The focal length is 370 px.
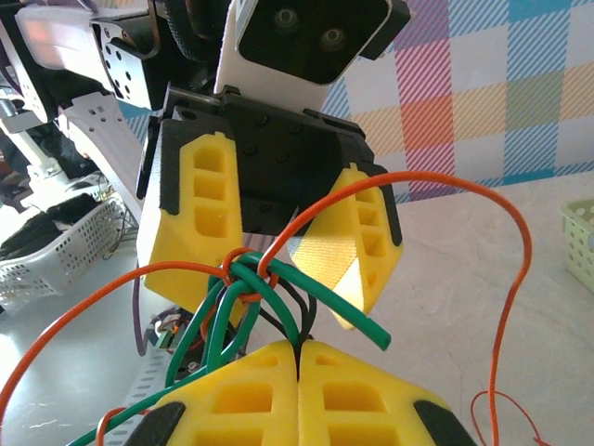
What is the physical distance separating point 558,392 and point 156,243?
363 millimetres

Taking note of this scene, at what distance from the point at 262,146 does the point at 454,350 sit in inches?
12.66

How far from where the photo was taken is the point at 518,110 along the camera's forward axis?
62.6 centimetres

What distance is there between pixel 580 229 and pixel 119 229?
78.9cm

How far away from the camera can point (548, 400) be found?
306mm

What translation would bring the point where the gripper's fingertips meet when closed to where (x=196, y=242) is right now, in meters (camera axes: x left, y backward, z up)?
(0.030, -0.016, 0.030)

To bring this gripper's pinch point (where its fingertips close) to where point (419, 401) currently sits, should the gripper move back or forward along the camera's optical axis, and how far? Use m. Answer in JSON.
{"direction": "back", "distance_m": 0.030}

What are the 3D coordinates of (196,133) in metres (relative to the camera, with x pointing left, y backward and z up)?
(0.034, -0.127, 0.032)

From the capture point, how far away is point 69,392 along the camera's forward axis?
45.2 centimetres

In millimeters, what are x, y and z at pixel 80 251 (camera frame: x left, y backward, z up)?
(397, -678, -51)

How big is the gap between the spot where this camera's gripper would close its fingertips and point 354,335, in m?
0.349

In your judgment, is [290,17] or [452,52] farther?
[452,52]

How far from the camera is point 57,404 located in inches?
17.33

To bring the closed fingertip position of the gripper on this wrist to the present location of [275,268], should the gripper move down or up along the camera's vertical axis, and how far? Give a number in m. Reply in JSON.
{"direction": "up", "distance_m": 0.024}

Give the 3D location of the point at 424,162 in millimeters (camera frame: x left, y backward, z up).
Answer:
(-249, -687, 117)

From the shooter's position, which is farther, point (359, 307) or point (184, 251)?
point (359, 307)

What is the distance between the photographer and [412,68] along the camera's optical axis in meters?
0.609

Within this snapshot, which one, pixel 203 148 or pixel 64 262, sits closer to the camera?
pixel 203 148

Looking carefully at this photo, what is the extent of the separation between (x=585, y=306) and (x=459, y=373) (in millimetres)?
159

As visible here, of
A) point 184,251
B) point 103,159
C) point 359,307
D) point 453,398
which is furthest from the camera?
point 103,159

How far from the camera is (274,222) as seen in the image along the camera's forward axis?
190 millimetres

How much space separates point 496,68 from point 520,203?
0.750 ft

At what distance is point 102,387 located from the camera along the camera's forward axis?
1.460ft

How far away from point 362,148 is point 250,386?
0.391 ft

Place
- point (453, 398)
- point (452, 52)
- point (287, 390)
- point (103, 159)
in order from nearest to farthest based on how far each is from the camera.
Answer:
point (287, 390) < point (453, 398) < point (103, 159) < point (452, 52)

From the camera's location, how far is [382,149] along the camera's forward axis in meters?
0.681

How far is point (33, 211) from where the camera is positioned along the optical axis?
74.1cm
